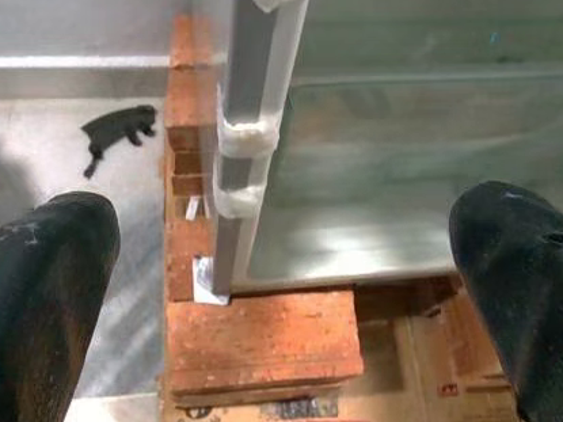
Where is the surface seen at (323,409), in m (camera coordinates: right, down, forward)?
(0.054, 0.264, 0.747)

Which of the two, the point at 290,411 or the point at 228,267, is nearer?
the point at 228,267

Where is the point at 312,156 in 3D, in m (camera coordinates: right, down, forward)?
(0.028, -0.051, 0.524)

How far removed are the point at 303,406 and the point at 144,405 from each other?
20.9 cm

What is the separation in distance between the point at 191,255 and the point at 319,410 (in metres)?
0.291

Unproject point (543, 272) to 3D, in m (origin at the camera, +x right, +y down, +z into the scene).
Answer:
(0.035, 0.008, 0.075)

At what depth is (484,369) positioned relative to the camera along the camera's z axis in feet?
2.131

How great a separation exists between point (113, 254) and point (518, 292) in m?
0.067

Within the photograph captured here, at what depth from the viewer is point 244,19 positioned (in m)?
0.220

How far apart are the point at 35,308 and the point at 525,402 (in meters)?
0.069

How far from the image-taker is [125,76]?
34.10 inches

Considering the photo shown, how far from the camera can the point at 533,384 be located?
0.261ft

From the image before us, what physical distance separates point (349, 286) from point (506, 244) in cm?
55.3

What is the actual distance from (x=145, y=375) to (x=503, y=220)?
719mm

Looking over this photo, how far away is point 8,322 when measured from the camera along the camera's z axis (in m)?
0.060

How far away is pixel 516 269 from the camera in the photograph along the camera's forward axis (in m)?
0.082

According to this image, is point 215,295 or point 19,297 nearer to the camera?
point 19,297

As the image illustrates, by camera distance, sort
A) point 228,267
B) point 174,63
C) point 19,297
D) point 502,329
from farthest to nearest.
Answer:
point 174,63 → point 228,267 → point 502,329 → point 19,297

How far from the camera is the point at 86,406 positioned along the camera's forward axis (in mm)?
710

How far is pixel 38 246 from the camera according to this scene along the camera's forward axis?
0.229 feet

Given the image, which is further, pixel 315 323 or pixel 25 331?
pixel 315 323

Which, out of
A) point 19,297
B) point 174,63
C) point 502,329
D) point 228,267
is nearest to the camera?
point 19,297

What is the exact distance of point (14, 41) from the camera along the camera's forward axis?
2.607 ft
